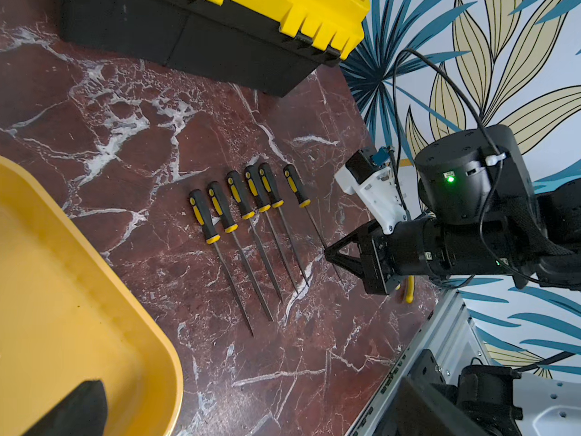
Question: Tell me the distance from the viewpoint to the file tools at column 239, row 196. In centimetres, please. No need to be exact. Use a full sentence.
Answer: From where the picture was taken, the file tools at column 239, row 196 is about 39 cm away.

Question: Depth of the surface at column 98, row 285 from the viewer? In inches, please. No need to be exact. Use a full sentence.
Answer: Along the camera's viewing axis, the surface at column 98, row 285 is 9 in out.

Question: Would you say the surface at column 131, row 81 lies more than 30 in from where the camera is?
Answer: no

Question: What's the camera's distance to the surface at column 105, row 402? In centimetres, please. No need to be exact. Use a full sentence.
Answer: The surface at column 105, row 402 appears at a camera distance of 9 cm.

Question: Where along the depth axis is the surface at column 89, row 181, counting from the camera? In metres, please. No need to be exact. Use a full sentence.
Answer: The distance between the lens and the surface at column 89, row 181 is 0.28 m.

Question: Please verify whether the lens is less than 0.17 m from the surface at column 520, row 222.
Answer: no

